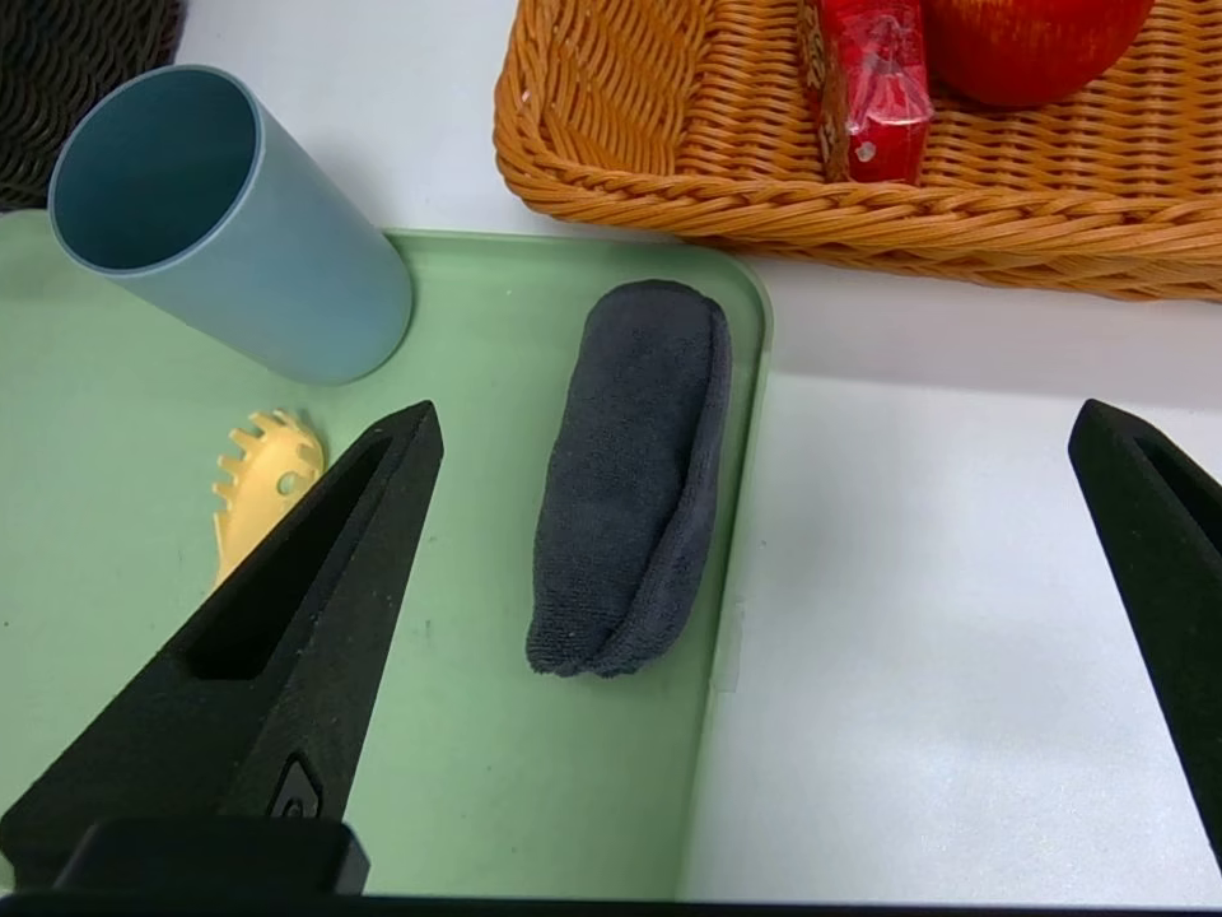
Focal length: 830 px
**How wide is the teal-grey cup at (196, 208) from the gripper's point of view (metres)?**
The true width of the teal-grey cup at (196, 208) is 0.065 m.

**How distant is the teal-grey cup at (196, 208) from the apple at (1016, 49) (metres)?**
The apple at (1016, 49) and the teal-grey cup at (196, 208) sit about 0.281 m from each other.

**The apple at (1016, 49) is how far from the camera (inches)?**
Looking through the camera, the apple at (1016, 49) is about 10.4 in away.

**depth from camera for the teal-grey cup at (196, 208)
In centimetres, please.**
The teal-grey cup at (196, 208) has a depth from the camera of 28.8 cm.

